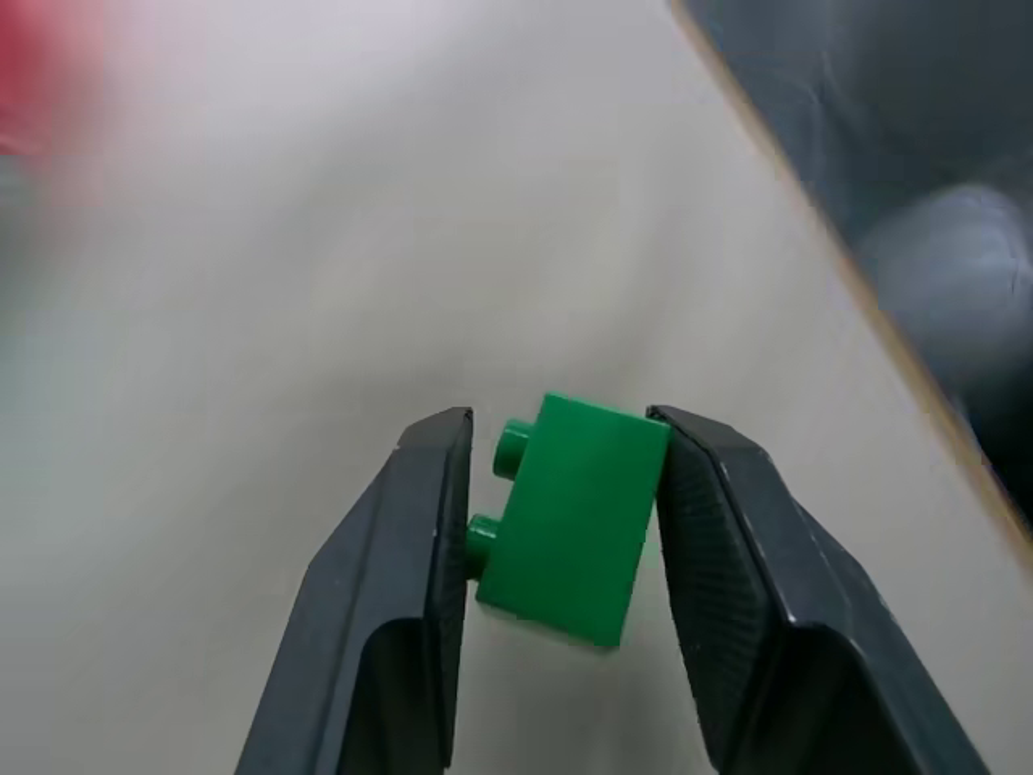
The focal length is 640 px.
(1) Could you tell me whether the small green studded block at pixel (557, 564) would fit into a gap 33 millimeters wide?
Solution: yes
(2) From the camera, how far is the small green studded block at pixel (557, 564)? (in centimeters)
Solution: roughly 8.0 centimeters
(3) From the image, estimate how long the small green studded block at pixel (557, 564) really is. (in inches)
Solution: roughly 1.2 inches
